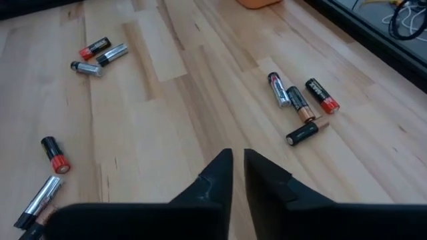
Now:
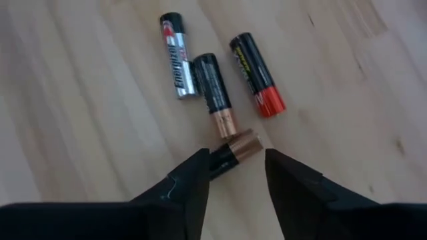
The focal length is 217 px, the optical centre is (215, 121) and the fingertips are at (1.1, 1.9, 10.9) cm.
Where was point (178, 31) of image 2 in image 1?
[279, 78]
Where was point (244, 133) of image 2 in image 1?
[319, 117]
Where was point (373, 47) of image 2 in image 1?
[371, 89]
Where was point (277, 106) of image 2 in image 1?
[335, 104]
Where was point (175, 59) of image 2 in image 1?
[279, 88]
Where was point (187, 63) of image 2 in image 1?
[284, 91]
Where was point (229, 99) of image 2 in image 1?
[307, 104]
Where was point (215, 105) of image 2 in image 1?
[302, 104]
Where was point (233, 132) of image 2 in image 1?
[313, 116]
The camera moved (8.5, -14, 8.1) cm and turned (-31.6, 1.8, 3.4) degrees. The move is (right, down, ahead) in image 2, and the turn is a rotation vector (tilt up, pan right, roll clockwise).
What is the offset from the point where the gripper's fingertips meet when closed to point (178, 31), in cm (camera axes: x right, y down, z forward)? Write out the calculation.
In image 1: (279, 78)
Lens distortion: small
With the camera's turn undone = (279, 78) rotated by (31.6, -1.8, -3.4) degrees = (284, -84)
Parallax in y = -84 − 31 = -115 px
Pixels from centre = -84 − 121 = -205 px
Depth = (focal length × move down − pixels from centre × move ahead) / parallax = (217 × (-14) − (-205) × 8.1) / (-115) = (-3038 − (-1660.5)) / (-115) = -1377.5 / (-115) = 12.0 cm
Right of the camera = (x − centre x) × depth / focal length = (178 − 215) × 12.0 / 217 = -2.0 cm
Down from the camera = (y − centre y) × depth / focal length = (31 − 121) × 12.0 / 217 = -5.0 cm
From the fingertips = (right, down, depth) − fingertips = (-2.0, -5.0, 12.0) − (1.1, 1.9, 10.9) = (-3.1, -6.9, 1.1) cm
Would the fingertips close on that exact spot? no
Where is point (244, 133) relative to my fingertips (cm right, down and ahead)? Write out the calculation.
In image 1: (319, 117)
Lens distortion: small
With the camera's turn undone = (319, 117) rotated by (31.6, -1.8, -3.4) degrees = (325, -25)
Parallax in y = -25 − 133 = -158 px
Pixels from centre = -25 − 121 = -146 px
Depth = (focal length × move down − pixels from centre × move ahead) / parallax = (217 × (-14) − (-146) × 8.1) / (-158) = (-3038 − (-1182.6)) / (-158) = -1855.4 / (-158) = 11.7 cm
Right of the camera = (x − centre x) × depth / focal length = (244 − 215) × 11.7 / 217 = 1.6 cm
Down from the camera = (y − centre y) × depth / focal length = (133 − 121) × 11.7 / 217 = 0.6 cm
From the fingertips = (right, down, depth) − fingertips = (1.6, 0.6, 11.7) − (1.1, 1.9, 10.9) = (0.5, -1.3, 0.8) cm
Would the fingertips close on that exact spot? maybe
